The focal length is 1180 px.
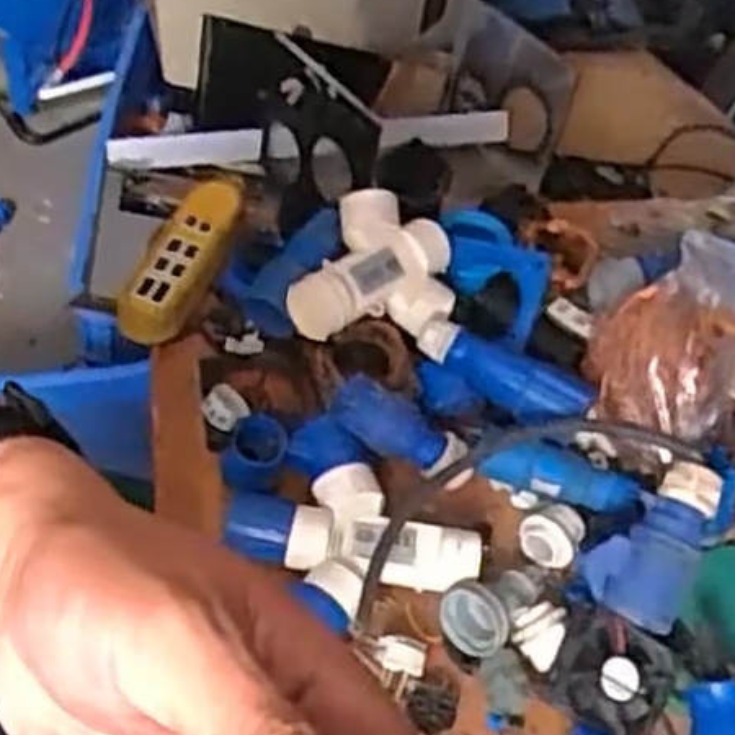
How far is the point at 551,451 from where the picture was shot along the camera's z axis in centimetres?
94.8

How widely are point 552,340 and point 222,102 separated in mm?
861

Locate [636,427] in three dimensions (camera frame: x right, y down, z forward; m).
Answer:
(0.199, 0.046, 0.902)

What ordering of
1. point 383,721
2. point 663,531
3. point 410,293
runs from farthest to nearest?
point 410,293, point 663,531, point 383,721

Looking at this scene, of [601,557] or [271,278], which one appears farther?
[271,278]

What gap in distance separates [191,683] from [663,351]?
2.427 feet

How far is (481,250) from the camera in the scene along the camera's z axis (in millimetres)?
1039

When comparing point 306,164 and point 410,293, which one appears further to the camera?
point 306,164

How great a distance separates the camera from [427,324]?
0.97 m

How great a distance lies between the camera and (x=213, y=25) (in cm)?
159.3

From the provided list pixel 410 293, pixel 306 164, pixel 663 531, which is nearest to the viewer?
pixel 663 531

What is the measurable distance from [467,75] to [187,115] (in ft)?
1.48

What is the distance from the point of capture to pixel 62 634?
223mm

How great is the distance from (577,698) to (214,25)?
3.527ft

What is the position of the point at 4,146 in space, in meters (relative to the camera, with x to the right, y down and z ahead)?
(-0.647, -0.391, 2.076)

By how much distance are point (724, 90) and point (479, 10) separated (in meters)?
0.39

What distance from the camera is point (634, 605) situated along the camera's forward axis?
0.86m

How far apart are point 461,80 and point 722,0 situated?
86.9cm

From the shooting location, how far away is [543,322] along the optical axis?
3.382 feet

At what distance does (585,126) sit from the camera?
5.270ft

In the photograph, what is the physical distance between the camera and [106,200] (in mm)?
1488

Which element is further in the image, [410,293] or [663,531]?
[410,293]

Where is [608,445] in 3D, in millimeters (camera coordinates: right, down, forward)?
(196, 65, 986)
